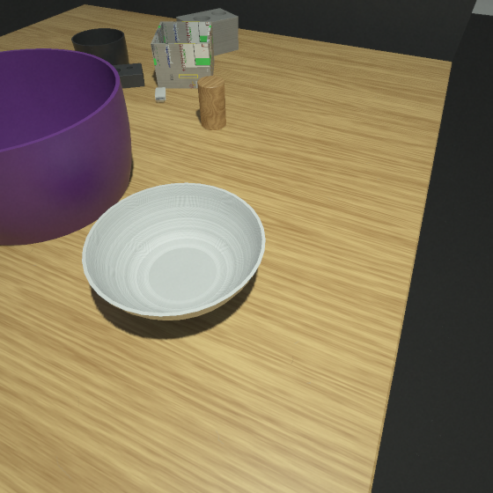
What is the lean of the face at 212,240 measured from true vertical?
Around 53°.
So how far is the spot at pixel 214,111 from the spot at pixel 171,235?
Around 238 millimetres.
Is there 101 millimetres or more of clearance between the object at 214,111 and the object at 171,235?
Yes.
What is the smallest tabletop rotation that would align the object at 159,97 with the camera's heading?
Around 8°.
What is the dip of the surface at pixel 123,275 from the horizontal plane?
Around 45°.
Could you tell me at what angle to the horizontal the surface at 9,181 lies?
Around 88°.
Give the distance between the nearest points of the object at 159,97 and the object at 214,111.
Around 92 millimetres.
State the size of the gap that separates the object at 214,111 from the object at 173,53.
Around 107 millimetres.
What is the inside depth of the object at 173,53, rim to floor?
Around 70 millimetres.
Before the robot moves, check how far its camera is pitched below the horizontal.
Around 48°.
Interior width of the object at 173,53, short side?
Around 88 millimetres.
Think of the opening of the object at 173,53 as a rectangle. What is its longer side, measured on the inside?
Around 107 millimetres.
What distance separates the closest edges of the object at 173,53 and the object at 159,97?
Around 11 millimetres.
